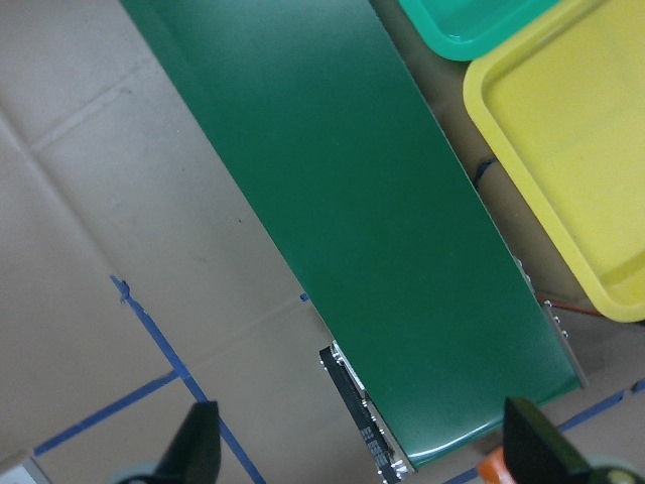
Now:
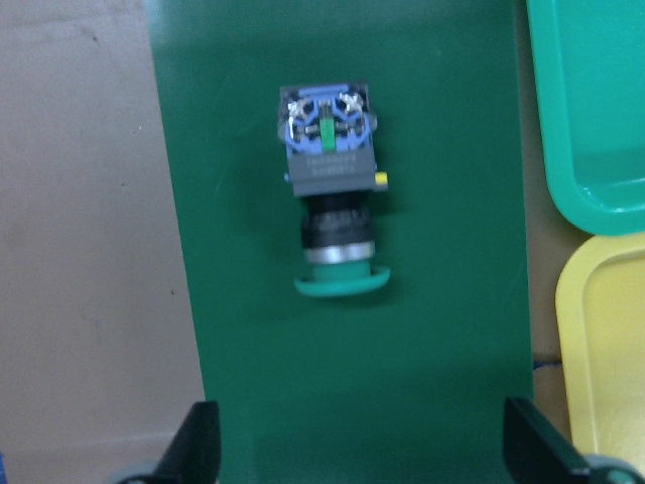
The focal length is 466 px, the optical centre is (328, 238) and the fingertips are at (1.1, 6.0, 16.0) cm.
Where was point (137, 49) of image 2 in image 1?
[157, 84]
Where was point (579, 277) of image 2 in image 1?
[477, 97]
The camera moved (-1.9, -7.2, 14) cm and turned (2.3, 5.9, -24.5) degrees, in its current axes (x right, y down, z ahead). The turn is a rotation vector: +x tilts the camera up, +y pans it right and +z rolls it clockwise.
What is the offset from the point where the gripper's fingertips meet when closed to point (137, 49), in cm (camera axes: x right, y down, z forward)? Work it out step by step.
Match in image 1: (157, 84)
Lens distortion: small
Corrected for the turn = (157, 84) rotated by (-2.3, -5.9, 24.5) degrees = (183, 31)
Parallax in x = 183 - 137 = 46 px
Pixels from centre = 183 - 328 = -145 px
Depth = (focal length · move right - pixels from centre · move ahead) / parallax = (466 · (-1.9) - (-145) · 14) / 46 = (-885.4 - (-2030)) / 46 = 1144.6 / 46 = 24.9 cm
Right of the camera = (x - centre x) · depth / focal length = (137 - 328) · 24.9 / 466 = -10.2 cm
Down from the camera = (y - centre y) · depth / focal length = (49 - 238) · 24.9 / 466 = -10.1 cm
Offset = (right, down, depth) - fingertips = (-10.2, -10.1, 24.9) - (1.1, 6.0, 16.0) = (-11.3, -16.1, 8.9) cm
If I closed now, would that point be between the fingertips? no
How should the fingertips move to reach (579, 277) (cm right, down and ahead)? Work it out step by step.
Match in image 1: (477, 97)
Lens distortion: small
Corrected for the turn = (477, 97) rotated by (-2.3, -5.9, 24.5) degrees = (465, 182)
Parallax in x = 465 - 579 = -114 px
Pixels from centre = 465 - 328 = 137 px
Depth = (focal length · move right - pixels from centre · move ahead) / parallax = (466 · (-1.9) - 137 · 14) / (-114) = (-885.4 - 1918) / (-114) = -2803.4 / (-114) = 24.6 cm
Right of the camera = (x - centre x) · depth / focal length = (579 - 328) · 24.6 / 466 = 13.3 cm
Down from the camera = (y - centre y) · depth / focal length = (277 - 238) · 24.6 / 466 = 2.1 cm
Offset = (right, down, depth) - fingertips = (13.3, 2.1, 24.6) - (1.1, 6.0, 16.0) = (12.2, -3.9, 8.6) cm
If I closed now, would that point be between the fingertips? no
